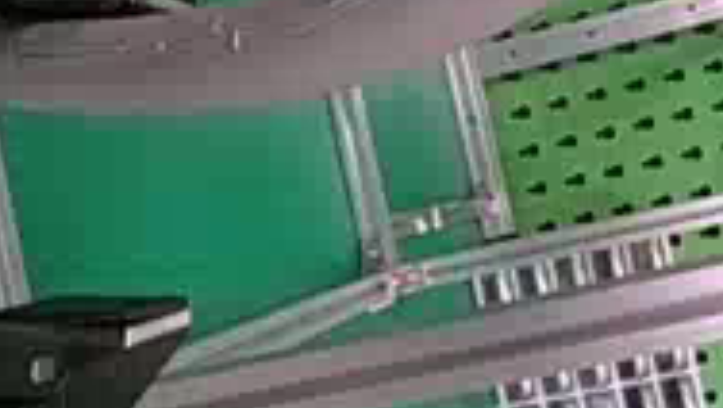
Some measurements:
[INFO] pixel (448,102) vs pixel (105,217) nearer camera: pixel (105,217)
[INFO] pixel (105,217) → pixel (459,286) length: 22.3 inches
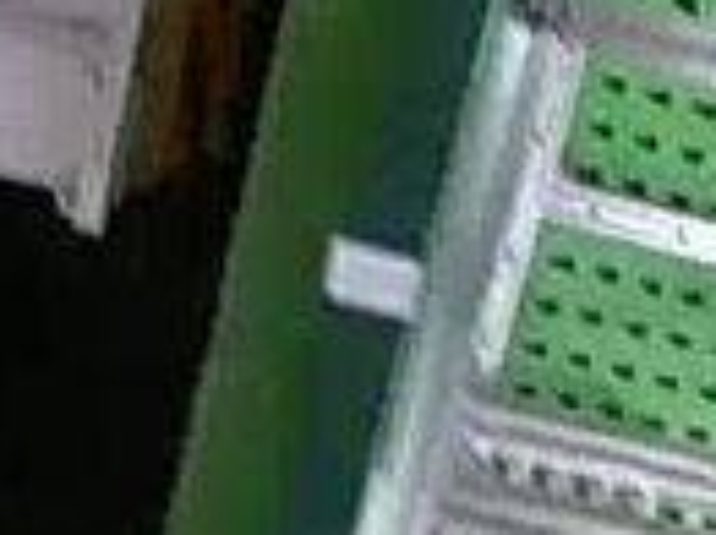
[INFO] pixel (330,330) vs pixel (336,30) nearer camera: pixel (330,330)
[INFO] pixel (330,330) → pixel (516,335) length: 35.5 inches
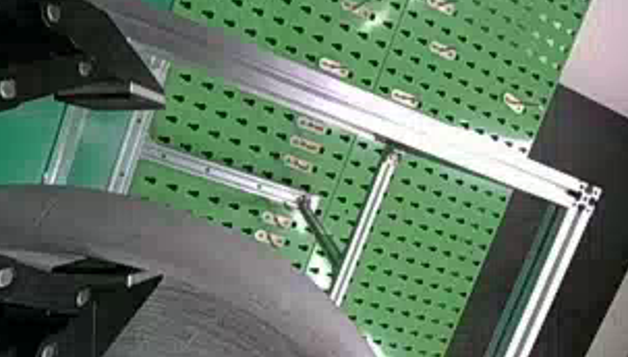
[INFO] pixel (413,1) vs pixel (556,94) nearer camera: pixel (413,1)
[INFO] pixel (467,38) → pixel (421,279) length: 26.2 inches
